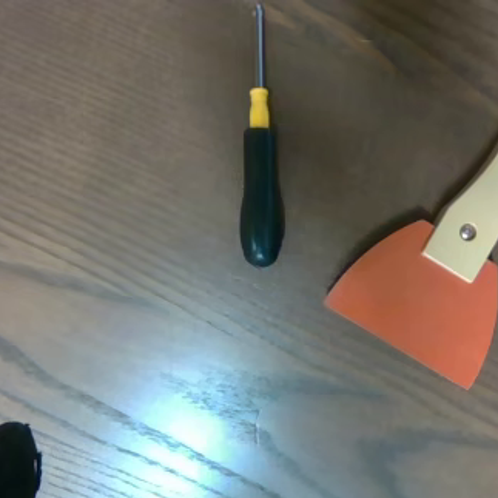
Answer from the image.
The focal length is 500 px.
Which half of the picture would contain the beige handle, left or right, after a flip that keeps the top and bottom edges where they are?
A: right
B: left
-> B
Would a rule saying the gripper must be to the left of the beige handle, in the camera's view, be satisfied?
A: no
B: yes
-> B
